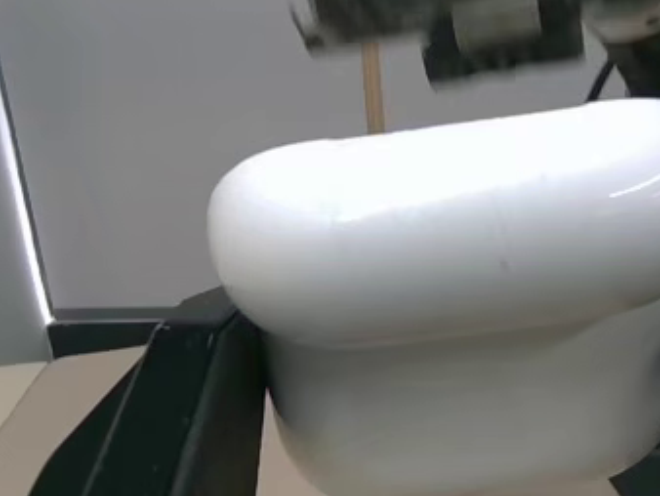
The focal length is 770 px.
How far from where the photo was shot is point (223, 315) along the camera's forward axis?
87 millimetres

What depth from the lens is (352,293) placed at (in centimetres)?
7.4

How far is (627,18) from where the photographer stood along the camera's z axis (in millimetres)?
278

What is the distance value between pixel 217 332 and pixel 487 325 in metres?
0.028

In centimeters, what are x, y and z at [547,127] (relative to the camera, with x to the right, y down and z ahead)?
(2.2, -1.2, 7.6)

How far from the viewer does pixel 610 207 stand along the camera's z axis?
0.071 meters

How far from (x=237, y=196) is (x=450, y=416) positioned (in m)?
0.034

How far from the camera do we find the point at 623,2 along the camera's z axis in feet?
0.872

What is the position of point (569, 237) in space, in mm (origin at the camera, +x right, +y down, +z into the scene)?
(23, -1, 71)

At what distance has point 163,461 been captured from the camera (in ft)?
0.212

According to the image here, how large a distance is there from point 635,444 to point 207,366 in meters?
0.049

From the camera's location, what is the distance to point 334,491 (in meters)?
0.094

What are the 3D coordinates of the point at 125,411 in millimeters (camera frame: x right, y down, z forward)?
(-19, 15, 72)

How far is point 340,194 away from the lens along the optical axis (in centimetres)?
7.6

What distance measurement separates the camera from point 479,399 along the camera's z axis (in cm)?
8.5

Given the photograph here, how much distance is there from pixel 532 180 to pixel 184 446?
40mm
